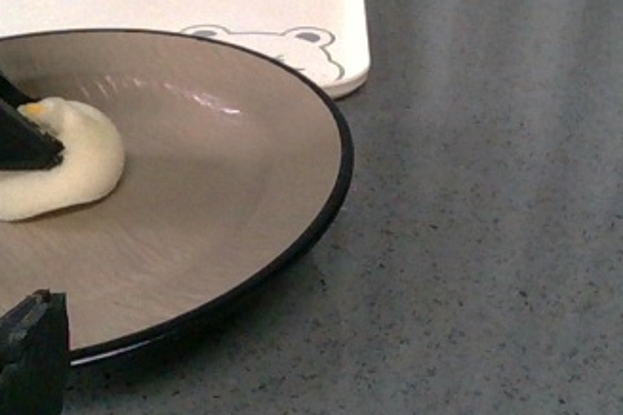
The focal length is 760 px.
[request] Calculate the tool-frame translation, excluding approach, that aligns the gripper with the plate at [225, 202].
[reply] Left by 0.038 m, down by 0.100 m
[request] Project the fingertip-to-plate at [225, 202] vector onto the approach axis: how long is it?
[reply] Approx. 0.172 m
